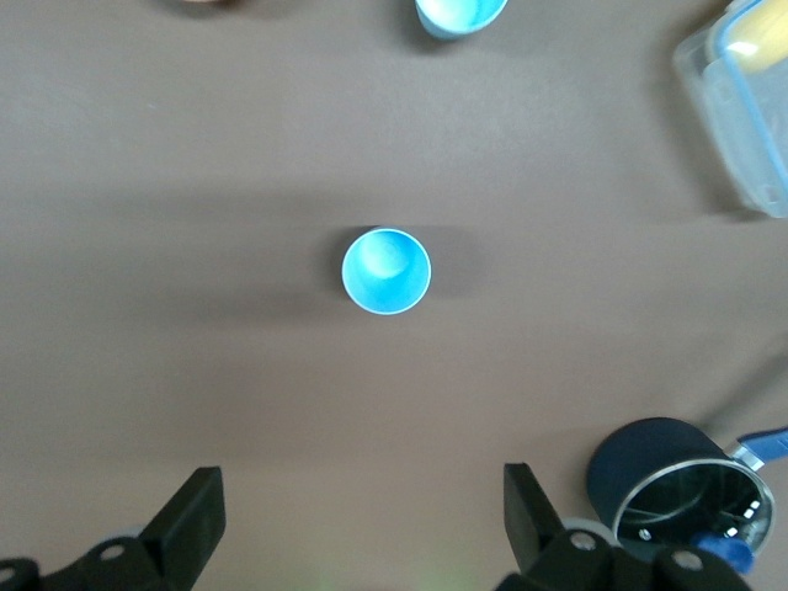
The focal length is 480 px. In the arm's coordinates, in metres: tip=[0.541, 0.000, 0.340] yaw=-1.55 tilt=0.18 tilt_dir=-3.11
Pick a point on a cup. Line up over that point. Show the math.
Cup: pixel (387, 270)
Going straight down, the gripper lands at: (382, 262)
Offset right in the image ≈ 0.005 m
Offset up in the image ≈ -0.008 m
Image right, in the arm's axes = (cos(yaw), sin(yaw)) = (cos(-1.55), sin(-1.55)) = (0.021, -1.000)
Image up, in the arm's axes = (-sin(yaw), cos(yaw)) = (1.000, 0.021)
Move = offset right × image right + offset up × image up = 0.005 × (0.021, -1.000) + (-0.008) × (1.000, 0.021) = (-0.008, -0.005) m
Goal = tip + move = (0.541, 0.000) + (-0.008, -0.005) = (0.533, -0.005) m
Distance to move = √((-0.008)² + (-0.005)²) = 0.009 m
Lined up already (within 0.02 m)? 0.009 < 0.02, so yes
